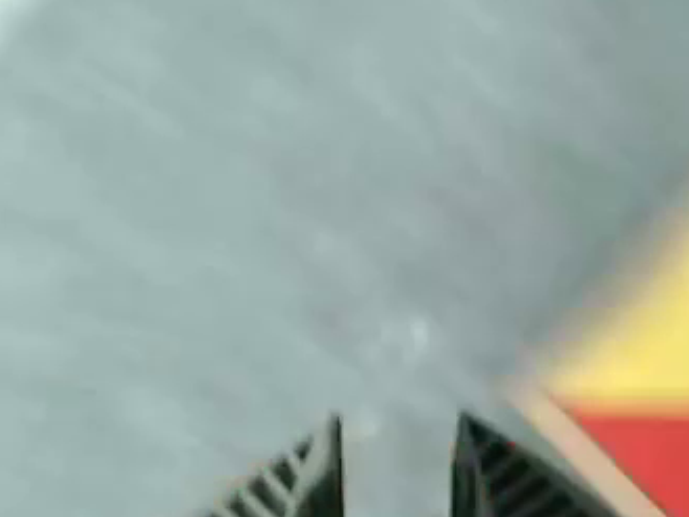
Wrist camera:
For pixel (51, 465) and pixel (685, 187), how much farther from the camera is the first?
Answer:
approximately 7.0 cm
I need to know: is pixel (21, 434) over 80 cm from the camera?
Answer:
no
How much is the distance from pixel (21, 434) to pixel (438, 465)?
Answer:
approximately 15.4 cm
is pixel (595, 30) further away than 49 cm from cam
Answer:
no
